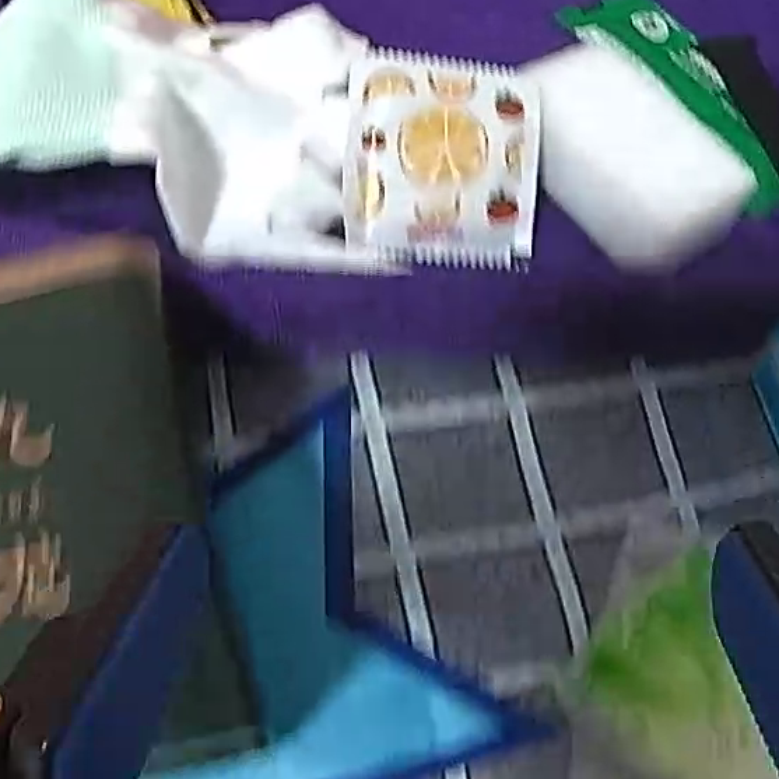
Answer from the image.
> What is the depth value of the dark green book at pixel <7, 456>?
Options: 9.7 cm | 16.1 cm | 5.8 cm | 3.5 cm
16.1 cm
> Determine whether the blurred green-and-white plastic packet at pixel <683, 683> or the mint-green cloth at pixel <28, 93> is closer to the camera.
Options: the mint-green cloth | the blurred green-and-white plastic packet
the blurred green-and-white plastic packet
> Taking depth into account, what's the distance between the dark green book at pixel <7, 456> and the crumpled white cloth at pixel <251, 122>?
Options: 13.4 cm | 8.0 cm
13.4 cm
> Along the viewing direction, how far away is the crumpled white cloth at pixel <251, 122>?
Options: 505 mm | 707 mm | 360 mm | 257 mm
257 mm
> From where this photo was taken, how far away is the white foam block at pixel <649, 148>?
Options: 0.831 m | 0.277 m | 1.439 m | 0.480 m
0.277 m
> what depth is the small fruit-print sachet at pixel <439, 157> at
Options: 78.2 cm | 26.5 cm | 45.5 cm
26.5 cm
